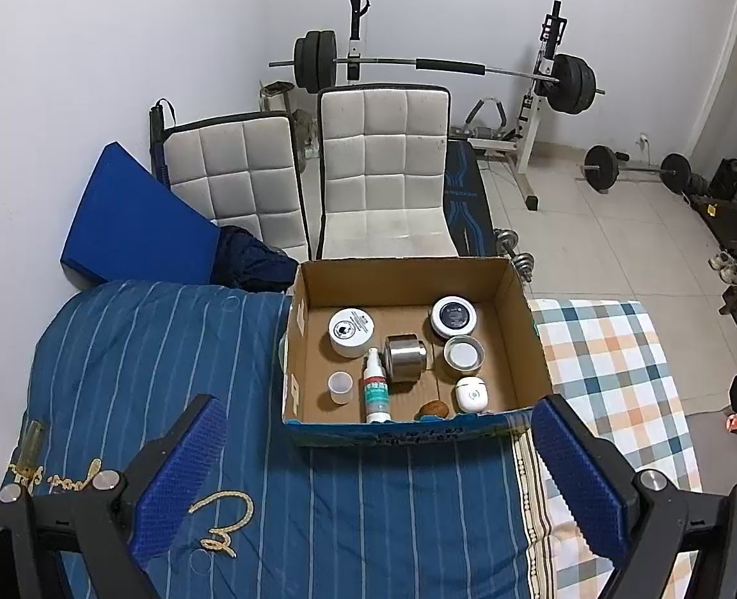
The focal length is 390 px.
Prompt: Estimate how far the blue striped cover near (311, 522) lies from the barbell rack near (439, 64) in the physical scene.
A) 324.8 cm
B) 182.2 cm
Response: B) 182.2 cm

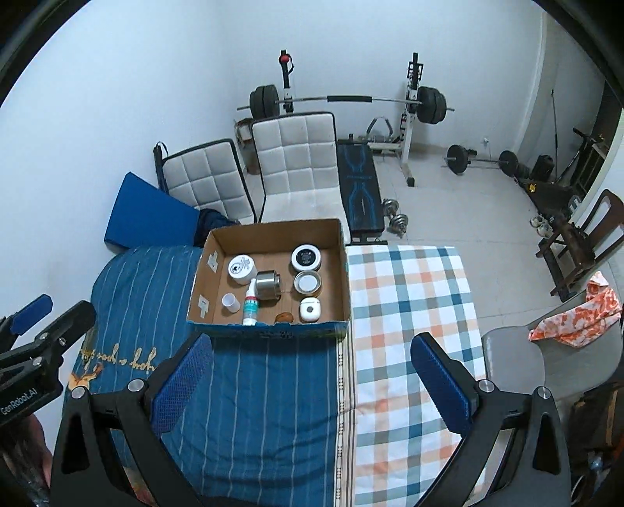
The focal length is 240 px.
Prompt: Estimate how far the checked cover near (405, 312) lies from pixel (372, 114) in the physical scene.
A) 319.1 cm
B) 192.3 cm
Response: B) 192.3 cm

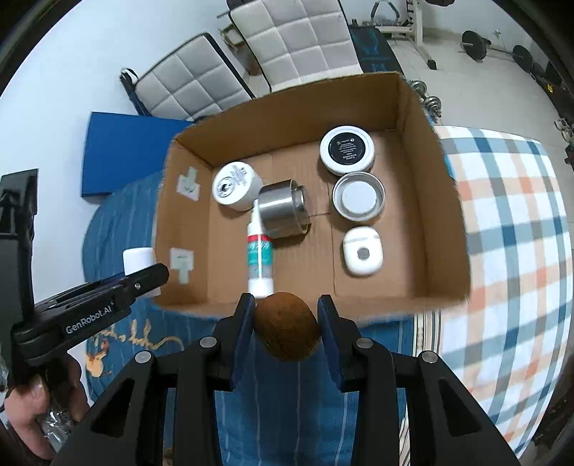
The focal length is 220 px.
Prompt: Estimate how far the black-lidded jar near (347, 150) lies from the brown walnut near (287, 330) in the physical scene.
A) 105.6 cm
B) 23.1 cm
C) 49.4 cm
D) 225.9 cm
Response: B) 23.1 cm

